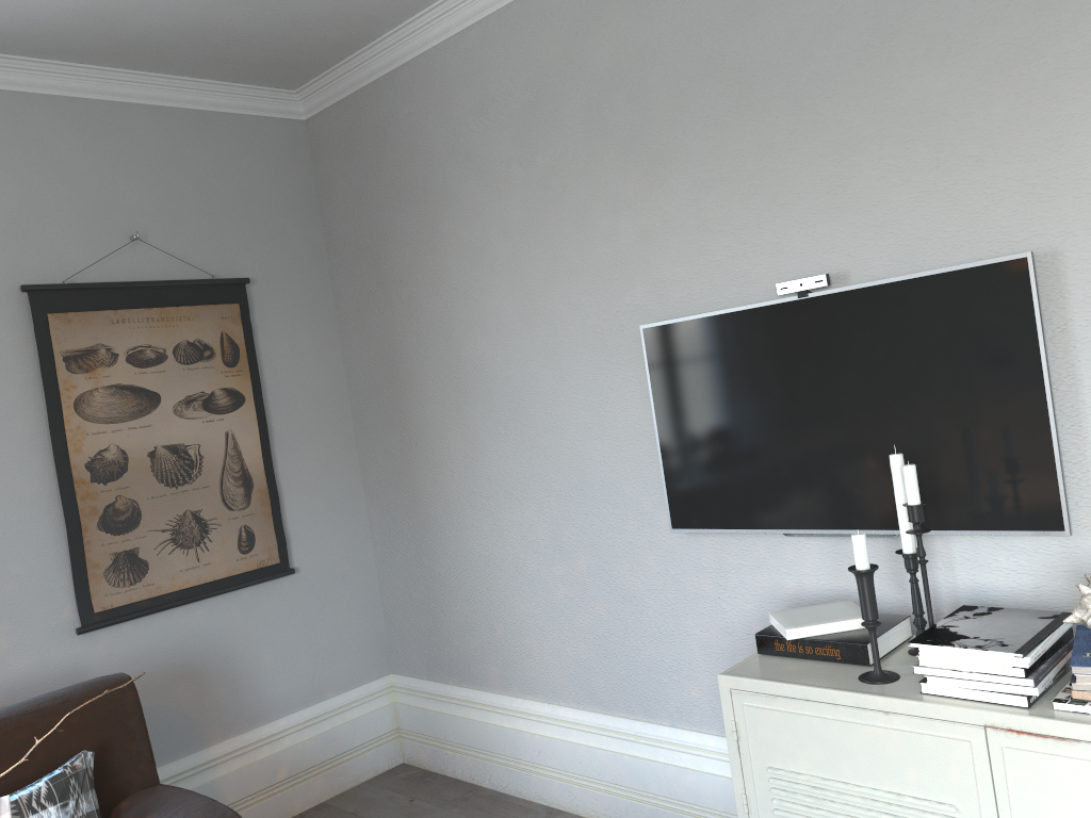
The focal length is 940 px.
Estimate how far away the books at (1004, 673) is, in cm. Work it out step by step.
Endpoints: (909, 652), (1073, 635)
Actual size ≈ 32.0 cm
Size in pixels = √((1073 - 909)² + (652 - 635)²) = 165 px
Depth = focal length · actual size / size in pixels = 940 · 32.0 / 165 = 182.3 cm
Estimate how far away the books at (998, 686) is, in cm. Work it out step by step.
Endpoints: (926, 681), (1069, 658)
Actual size ≈ 28.0 cm
Size in pixels = √((1069 - 926)² + (681 - 658)²) = 145 px
Depth = focal length · actual size / size in pixels = 940 · 28.0 / 145 = 181.5 cm
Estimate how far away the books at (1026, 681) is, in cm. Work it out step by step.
Endpoints: (913, 671), (1072, 637)
Actual size ≈ 31.6 cm
Size in pixels = √((1072 - 913)² + (671 - 637)²) = 163 px
Depth = focal length · actual size / size in pixels = 940 · 31.6 / 163 = 182.2 cm
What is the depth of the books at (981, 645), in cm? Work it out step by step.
Endpoints: (911, 639), (1060, 638)
Actual size ≈ 28.7 cm
Size in pixels = √((1060 - 911)² + (639 - 638)²) = 149 px
Depth = focal length · actual size / size in pixels = 940 · 28.7 / 149 = 181.1 cm
